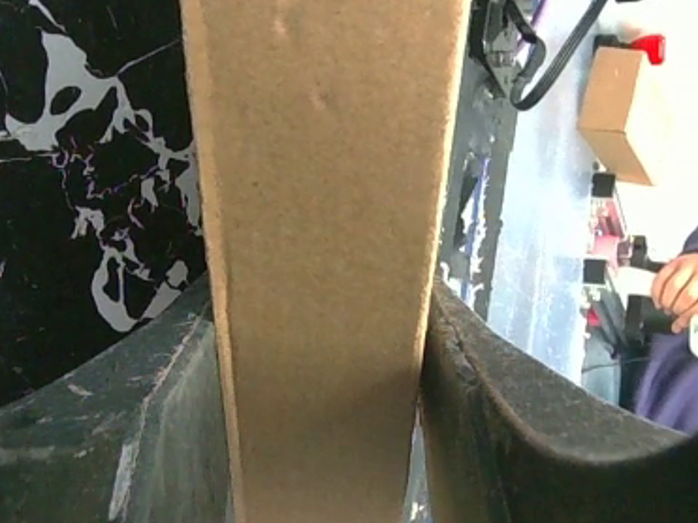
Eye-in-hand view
Which has the lower depth value, the spot at pixel (96, 123) or the spot at pixel (132, 345)?
the spot at pixel (132, 345)
whats closer to the camera the spot at pixel (482, 301) or the spot at pixel (132, 339)
the spot at pixel (132, 339)
What's the depth to the spot at pixel (347, 446)?
approximately 4.9 in
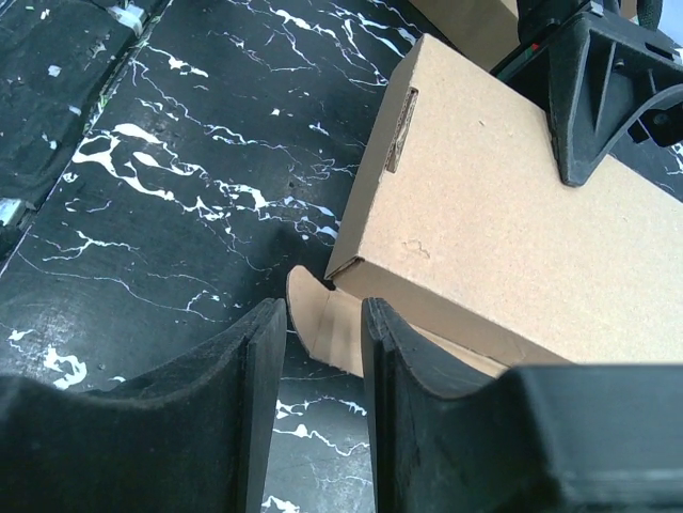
Which has the lower depth value, the spot at pixel (97, 108) or the spot at pixel (196, 53)?
the spot at pixel (97, 108)
whats closer to the camera the spot at pixel (425, 154) or the spot at pixel (331, 239)
the spot at pixel (425, 154)
What's the depth to the spot at pixel (93, 193)?
approximately 9.4 in
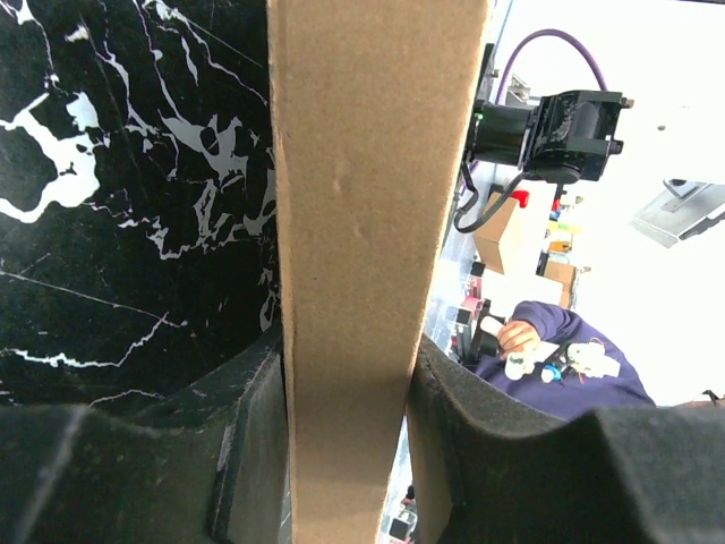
Which has the lower depth value, the spot at pixel (65, 17) or the spot at pixel (96, 263)?
the spot at pixel (65, 17)
whats closer to the camera the spot at pixel (559, 241) or the spot at pixel (373, 313)
the spot at pixel (373, 313)
What's the depth to the spot at pixel (450, 167)?
approximately 2.9 in
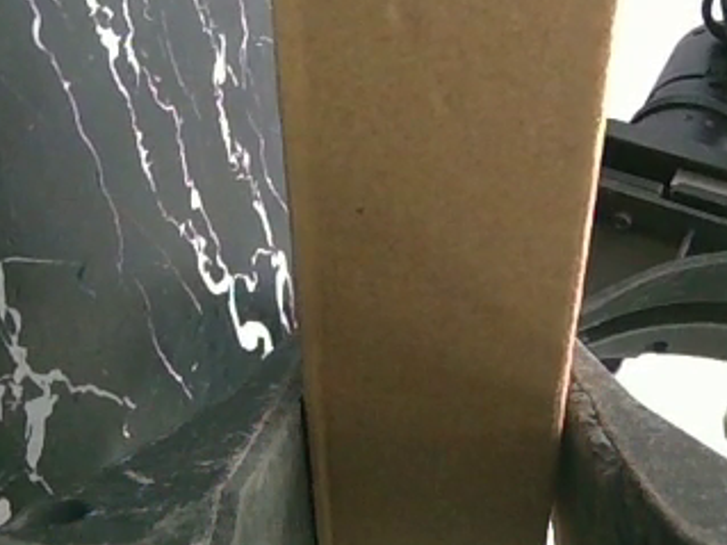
Which has the lower depth value, the spot at pixel (126, 445) or the spot at pixel (288, 151)?
the spot at pixel (288, 151)
whats closer to the camera the spot at pixel (14, 176) or the spot at pixel (470, 281)
the spot at pixel (470, 281)
What's the depth to the spot at pixel (192, 165)?
approximately 12.5 in
